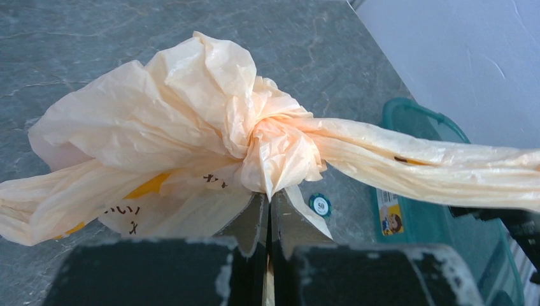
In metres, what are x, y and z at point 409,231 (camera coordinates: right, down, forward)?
(0.186, 0.106, 0.377)

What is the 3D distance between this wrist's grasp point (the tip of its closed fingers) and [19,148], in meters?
0.281

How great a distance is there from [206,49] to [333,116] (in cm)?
41.6

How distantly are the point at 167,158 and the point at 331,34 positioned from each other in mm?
593

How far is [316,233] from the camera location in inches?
3.22

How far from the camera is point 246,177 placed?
123 millimetres

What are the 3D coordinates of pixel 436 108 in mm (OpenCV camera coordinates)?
(419, -118, 710)

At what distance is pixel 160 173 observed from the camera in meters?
0.159

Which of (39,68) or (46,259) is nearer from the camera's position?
(46,259)

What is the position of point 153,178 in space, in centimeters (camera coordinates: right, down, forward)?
(-7.1, 1.4, 16.2)

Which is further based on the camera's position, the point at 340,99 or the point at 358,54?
the point at 358,54

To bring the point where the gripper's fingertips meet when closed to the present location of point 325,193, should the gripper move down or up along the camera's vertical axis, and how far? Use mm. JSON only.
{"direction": "down", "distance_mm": 43}

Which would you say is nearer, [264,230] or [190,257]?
[190,257]

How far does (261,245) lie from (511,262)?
2.506 feet

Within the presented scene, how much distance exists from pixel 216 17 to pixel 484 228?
0.711 m

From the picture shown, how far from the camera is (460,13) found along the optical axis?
0.608 meters

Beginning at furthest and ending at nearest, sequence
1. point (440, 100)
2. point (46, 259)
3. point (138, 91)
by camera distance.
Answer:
1. point (440, 100)
2. point (46, 259)
3. point (138, 91)

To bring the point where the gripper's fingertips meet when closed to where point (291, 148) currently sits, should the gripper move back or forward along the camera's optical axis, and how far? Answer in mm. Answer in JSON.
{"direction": "back", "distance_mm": 24}

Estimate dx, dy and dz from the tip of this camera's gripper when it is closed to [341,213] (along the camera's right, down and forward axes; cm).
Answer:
(10.6, 7.4, 28.4)

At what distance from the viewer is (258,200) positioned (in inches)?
4.50

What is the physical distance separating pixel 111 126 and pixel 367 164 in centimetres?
12.7

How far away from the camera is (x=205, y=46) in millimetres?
131

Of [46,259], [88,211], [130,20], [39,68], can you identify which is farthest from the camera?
[130,20]

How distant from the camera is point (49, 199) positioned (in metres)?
0.138

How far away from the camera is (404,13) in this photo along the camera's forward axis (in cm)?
69.3

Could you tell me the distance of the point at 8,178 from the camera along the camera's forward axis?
0.847 ft

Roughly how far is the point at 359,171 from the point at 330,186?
318mm
